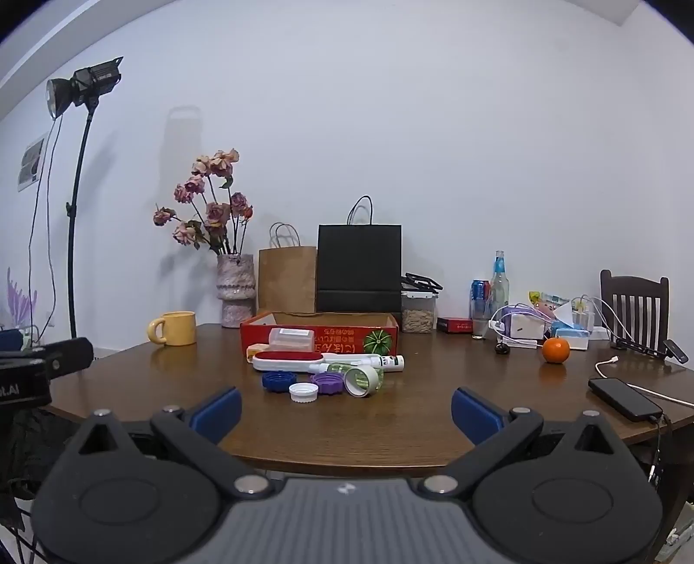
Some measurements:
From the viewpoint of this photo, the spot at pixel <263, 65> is 995 millimeters away.
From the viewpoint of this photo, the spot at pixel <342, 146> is 1014 millimeters away.
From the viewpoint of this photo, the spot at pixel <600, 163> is 906 millimeters away.
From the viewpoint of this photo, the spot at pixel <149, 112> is 1058 millimeters away.
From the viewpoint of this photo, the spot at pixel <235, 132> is 1041 millimeters away.
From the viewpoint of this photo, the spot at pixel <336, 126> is 1007 millimeters away.
